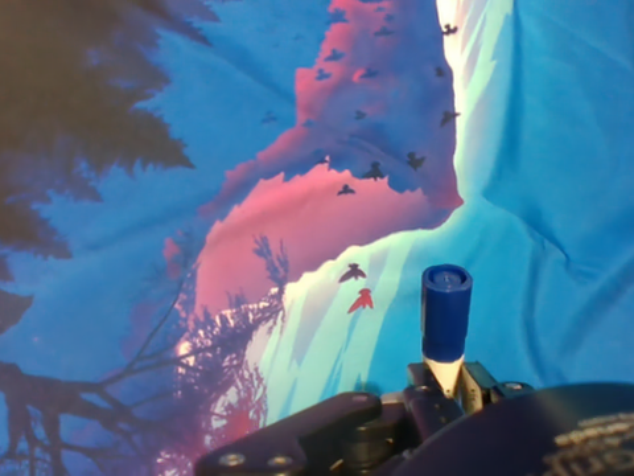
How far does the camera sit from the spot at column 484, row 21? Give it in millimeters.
487 mm from the camera.
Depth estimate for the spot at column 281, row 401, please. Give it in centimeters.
I'd estimate 35.0 cm.
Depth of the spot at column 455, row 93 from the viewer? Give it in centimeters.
About 45.8 cm.
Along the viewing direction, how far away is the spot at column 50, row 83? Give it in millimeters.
370 mm.
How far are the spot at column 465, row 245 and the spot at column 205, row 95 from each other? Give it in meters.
Straight line: 0.203 m.
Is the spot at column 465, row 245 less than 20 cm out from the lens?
no
